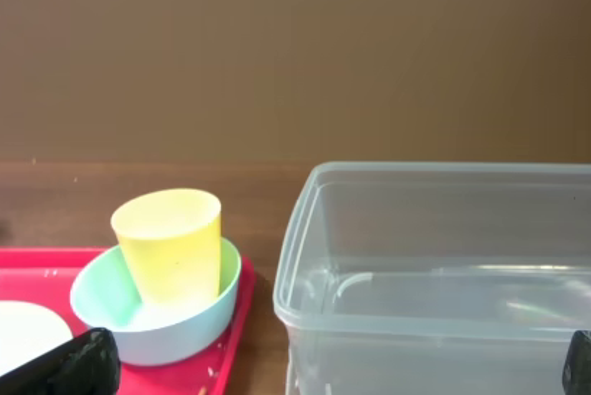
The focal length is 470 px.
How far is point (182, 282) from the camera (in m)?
0.33
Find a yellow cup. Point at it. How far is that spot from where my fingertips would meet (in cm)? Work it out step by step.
Where the fingertips would meet: at (340, 352), depth ≈ 9.5 cm
Yellow cup: at (165, 224), depth ≈ 33.6 cm
Ahead = object depth − fingertip depth = 33.6 − 9.5 = 24.1 cm
Right of the fingertips ≈ -12.7 cm
Down from the fingertips ≈ -0.3 cm
Total distance = √(ahead² + right² + down²) = √(24.1² + (-12.7)² + (-0.3)²) = 27.2 cm
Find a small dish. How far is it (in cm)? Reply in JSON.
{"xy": [162, 333], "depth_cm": 29.9}
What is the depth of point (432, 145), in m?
0.61
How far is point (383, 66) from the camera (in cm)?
56.9
